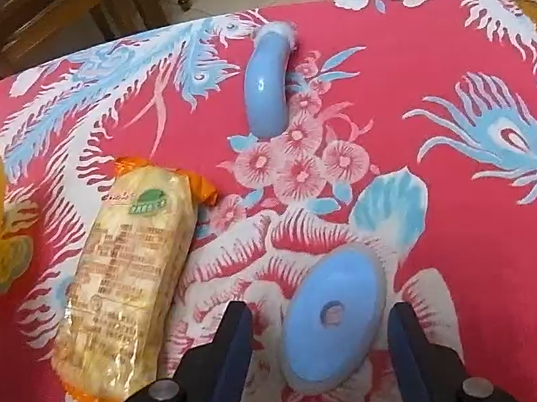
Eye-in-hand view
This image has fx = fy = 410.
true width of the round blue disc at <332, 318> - 3.0 cm
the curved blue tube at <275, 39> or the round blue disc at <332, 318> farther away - The curved blue tube
